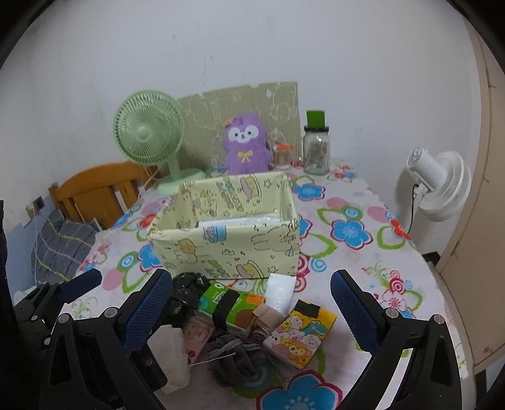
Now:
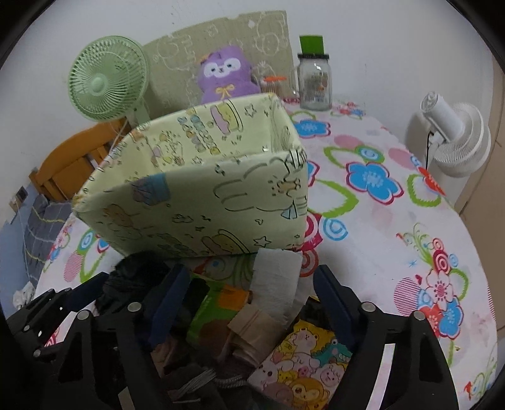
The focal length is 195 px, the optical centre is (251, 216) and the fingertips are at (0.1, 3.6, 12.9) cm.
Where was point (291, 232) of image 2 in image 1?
[290, 264]
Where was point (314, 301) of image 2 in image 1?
[302, 302]
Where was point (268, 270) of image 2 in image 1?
[276, 286]
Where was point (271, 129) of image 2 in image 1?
[280, 199]
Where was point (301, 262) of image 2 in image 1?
[295, 283]
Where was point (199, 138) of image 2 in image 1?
[230, 199]
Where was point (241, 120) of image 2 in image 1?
[261, 189]
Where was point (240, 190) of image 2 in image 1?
[264, 238]
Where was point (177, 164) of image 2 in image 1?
[210, 215]
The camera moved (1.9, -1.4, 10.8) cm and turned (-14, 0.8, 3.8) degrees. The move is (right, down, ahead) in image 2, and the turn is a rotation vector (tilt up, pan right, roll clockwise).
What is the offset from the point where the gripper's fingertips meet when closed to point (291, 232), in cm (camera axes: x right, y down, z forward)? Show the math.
In image 1: (290, 264)
Lens distortion: too large to triangulate
Depth ≈ 14.4 cm
Right of the camera = (x - centre x) * depth / focal length = (291 - 251) * 14.4 / 195 = 3.0 cm
Down from the camera = (y - centre y) * depth / focal length = (232 - 216) * 14.4 / 195 = 1.2 cm
From the fingertips = (right, down, depth) - fingertips = (3.0, 1.2, 14.4) - (0.1, 3.6, 12.9) = (2.9, -2.4, 1.5) cm
If I closed now, would that point be between the fingertips? no
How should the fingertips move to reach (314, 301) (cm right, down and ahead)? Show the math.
In image 1: (302, 302)
Lens distortion: large, but it mostly cancels out here
Corrected for the turn = (302, 302) rotated by (14, -0.8, -3.8) degrees = (299, 246)
Disparity in y = 246 - 301 = -55 px
Pixels from centre = 246 - 216 = 30 px
Depth = (focal length * move down - pixels from centre * move ahead) / disparity = (195 * (-1.4) - 30 * 10.8) / (-55) = (-273 - 324) / (-55) = -597 / (-55) = 10.9 cm
Right of the camera ≈ 4.0 cm
Down from the camera ≈ 5.4 cm
From the fingertips = (right, down, depth) - fingertips = (4.0, 5.4, 10.9) - (0.1, 3.6, 12.9) = (3.9, 1.8, -2.0) cm
If I closed now, would that point be between the fingertips? maybe
